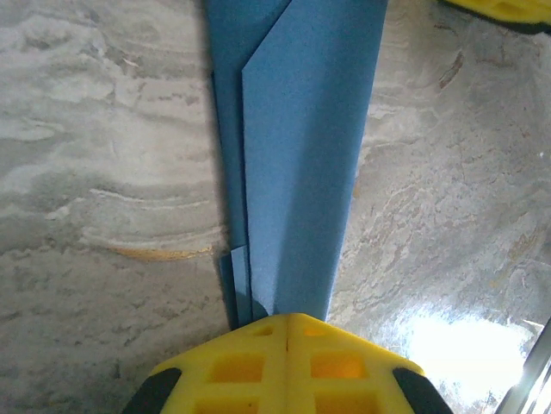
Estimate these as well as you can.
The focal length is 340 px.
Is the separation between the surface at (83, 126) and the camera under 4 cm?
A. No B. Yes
A
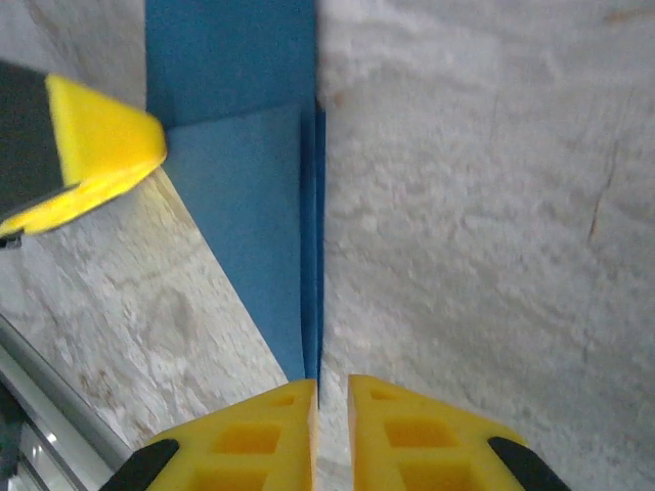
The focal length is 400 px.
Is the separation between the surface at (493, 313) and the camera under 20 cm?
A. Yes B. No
A
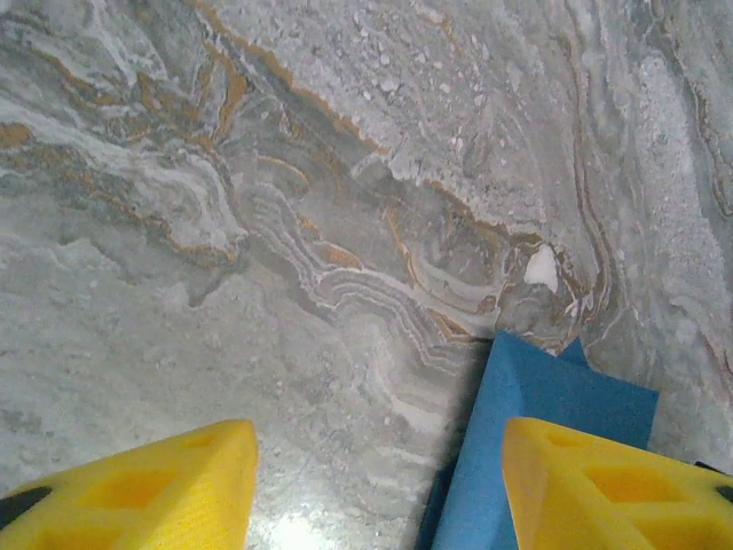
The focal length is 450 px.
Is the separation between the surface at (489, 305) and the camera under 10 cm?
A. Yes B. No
B
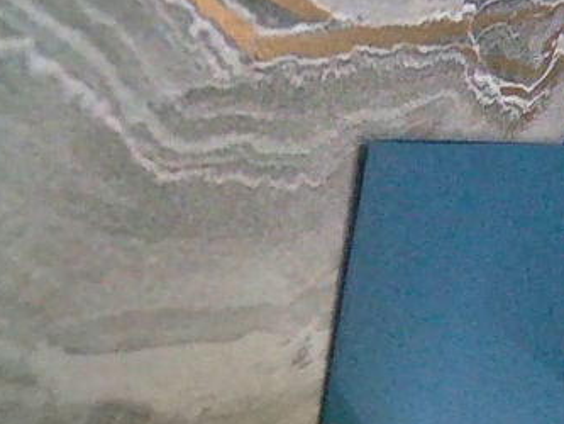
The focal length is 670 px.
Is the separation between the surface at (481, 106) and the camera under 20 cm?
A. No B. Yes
B
